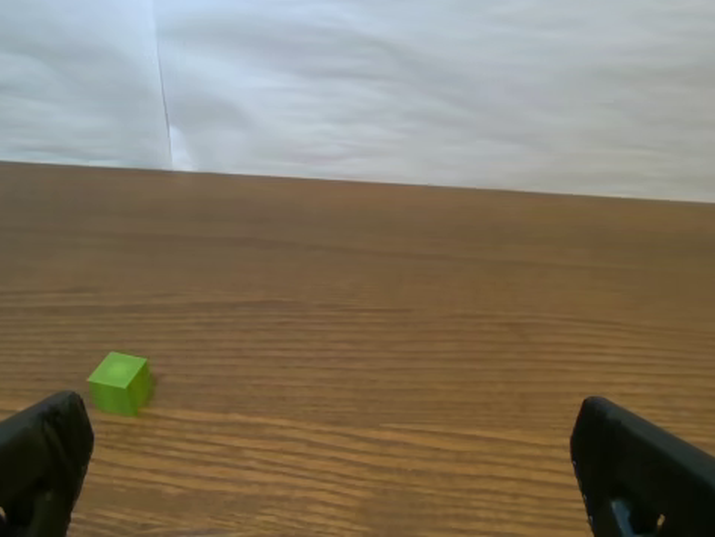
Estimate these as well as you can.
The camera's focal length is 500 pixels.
### Relative to my gripper, is the green cube on the left or the right?
left

### How far forward of the tool tip is the green cube, along the tool axis, in mm? Digits only.
136

